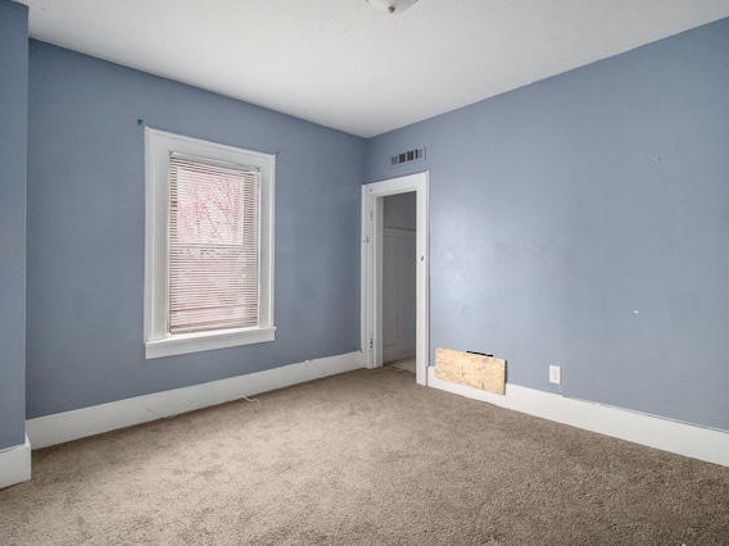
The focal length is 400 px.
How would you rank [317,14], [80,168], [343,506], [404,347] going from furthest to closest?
1. [404,347]
2. [80,168]
3. [317,14]
4. [343,506]

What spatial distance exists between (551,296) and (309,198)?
2.54m

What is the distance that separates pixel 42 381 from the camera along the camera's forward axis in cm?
268

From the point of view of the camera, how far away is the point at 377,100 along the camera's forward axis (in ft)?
12.1

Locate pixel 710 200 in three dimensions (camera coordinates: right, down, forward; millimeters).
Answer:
(2171, -456, 2503)

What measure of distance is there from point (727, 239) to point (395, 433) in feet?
8.10

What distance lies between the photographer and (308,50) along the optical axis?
2.79 metres

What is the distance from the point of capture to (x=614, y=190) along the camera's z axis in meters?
2.88

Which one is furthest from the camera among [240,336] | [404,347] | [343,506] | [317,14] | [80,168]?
[404,347]

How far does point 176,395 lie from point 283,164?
2354 mm

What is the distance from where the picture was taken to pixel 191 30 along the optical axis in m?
2.54

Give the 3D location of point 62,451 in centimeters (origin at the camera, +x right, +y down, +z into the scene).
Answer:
(-199, 118, 259)

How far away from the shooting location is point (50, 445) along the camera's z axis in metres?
2.68

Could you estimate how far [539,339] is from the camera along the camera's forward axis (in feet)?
10.8

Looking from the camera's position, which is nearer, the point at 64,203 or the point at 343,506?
the point at 343,506

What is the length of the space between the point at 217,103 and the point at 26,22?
1.39m

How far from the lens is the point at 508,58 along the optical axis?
291 centimetres

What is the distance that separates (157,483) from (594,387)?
300 cm

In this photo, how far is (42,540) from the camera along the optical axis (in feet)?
5.77

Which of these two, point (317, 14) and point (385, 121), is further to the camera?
point (385, 121)

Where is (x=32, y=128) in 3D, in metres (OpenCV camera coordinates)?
(-2.22, -0.97, 2.63)

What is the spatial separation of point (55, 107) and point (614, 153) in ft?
13.0

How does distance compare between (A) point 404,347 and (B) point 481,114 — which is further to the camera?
(A) point 404,347
